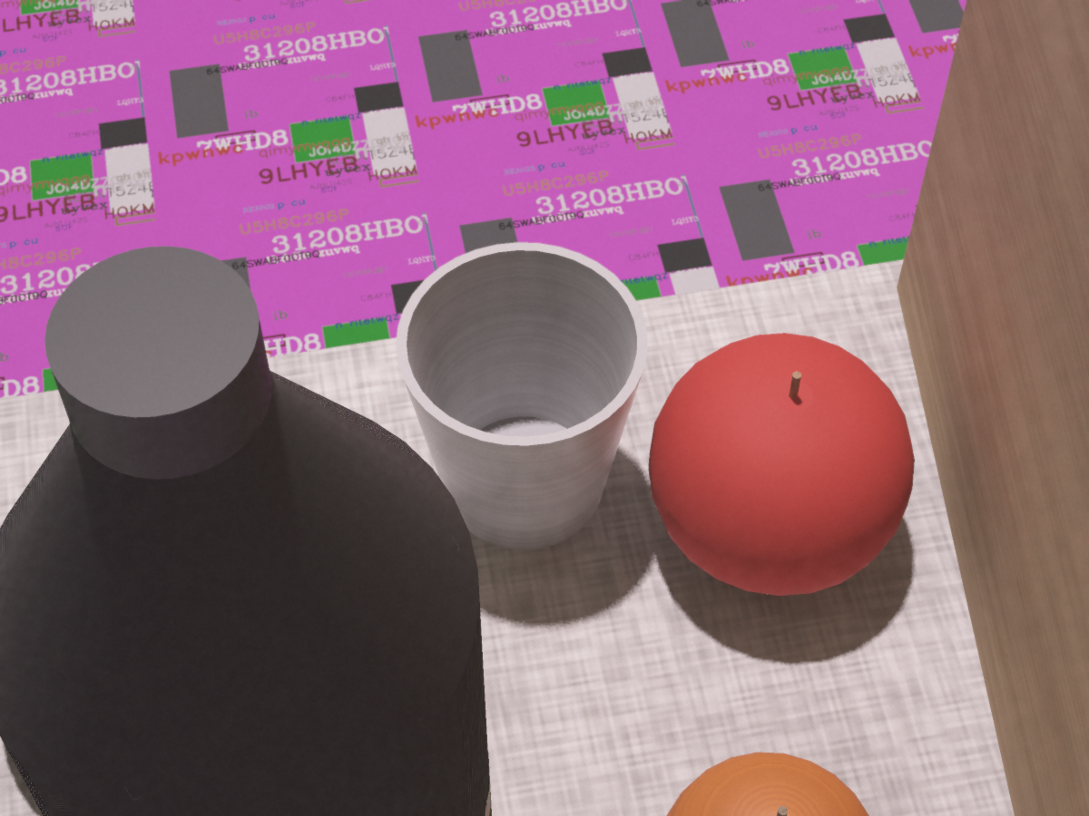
Of the cup at pixel (x=523, y=377) and the spot at pixel (x=1024, y=342), which sits deeper in the scene?
Options: the spot at pixel (x=1024, y=342) | the cup at pixel (x=523, y=377)
Answer: the cup at pixel (x=523, y=377)
depth of the spot at pixel (x=52, y=442) relative to the spot at pixel (x=372, y=460), how much more
Options: 35.3 inches | 12.4 inches | 59.6 inches | 20.9 inches
Answer: 12.4 inches
Report the point-to-point distance between the spot at pixel (x=372, y=460) and the cup at pixel (x=523, y=377).
Options: 43.4 inches | 18.3 inches | 28.2 inches | 11.9 inches
Answer: 11.9 inches
